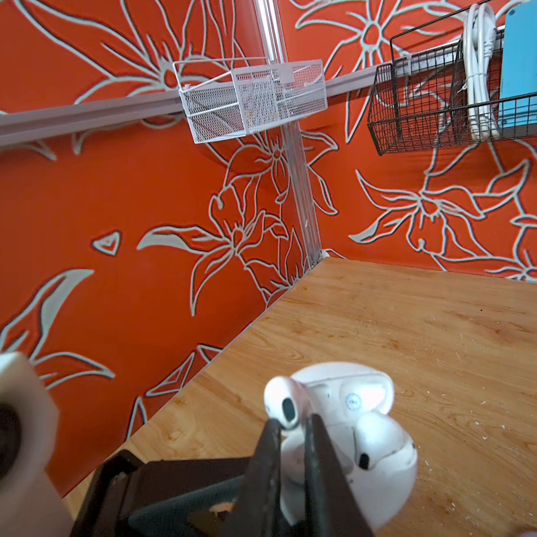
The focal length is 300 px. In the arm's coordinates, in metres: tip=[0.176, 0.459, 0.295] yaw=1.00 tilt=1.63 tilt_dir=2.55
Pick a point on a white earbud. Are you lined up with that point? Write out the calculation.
White earbud: at (283, 402)
Spot straight below the gripper: (300, 458)
Offset right in the image ~ -0.002 m
Offset up in the image ~ 0.009 m
Image right, in the arm's axes = (cos(yaw), sin(yaw)) = (cos(1.00), sin(1.00)) = (0.540, 0.841)
Image up, in the arm's axes = (-sin(yaw), cos(yaw)) = (-0.841, 0.540)
Move = offset right * image right + offset up * image up = -0.002 * (0.540, 0.841) + 0.009 * (-0.841, 0.540) = (-0.009, 0.003) m
New position = tip + move = (0.176, 0.459) + (-0.009, 0.003) = (0.167, 0.462) m
Length of the move = sqrt((-0.009)**2 + 0.003**2) = 0.009 m
Lined up (within 0.02 m)? 0.009 < 0.02, so yes
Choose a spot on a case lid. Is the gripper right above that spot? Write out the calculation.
Case lid: at (359, 385)
Spot straight below the gripper: (300, 458)
Offset right in the image ~ 0.024 m
Offset up in the image ~ 0.022 m
Image right, in the arm's axes = (cos(yaw), sin(yaw)) = (cos(1.00), sin(1.00)) = (0.540, 0.841)
Image up, in the arm's axes = (-sin(yaw), cos(yaw)) = (-0.841, 0.540)
Move = offset right * image right + offset up * image up = 0.024 * (0.540, 0.841) + 0.022 * (-0.841, 0.540) = (-0.006, 0.032) m
New position = tip + move = (0.176, 0.459) + (-0.006, 0.032) = (0.170, 0.491) m
Length of the move = sqrt((-0.006)**2 + 0.032**2) = 0.033 m
Lined up (within 0.02 m)? 0.033 >= 0.02, so no
